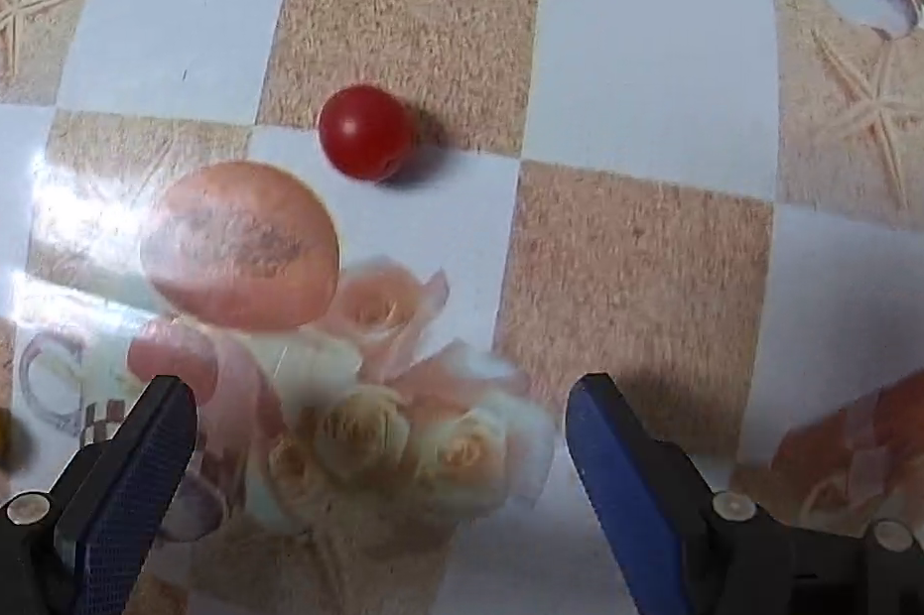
Input: Would a 4.3 cm slot accommodate the red cherry tomato seen at column 363, row 125 widthwise? Return a boolean.
Output: true
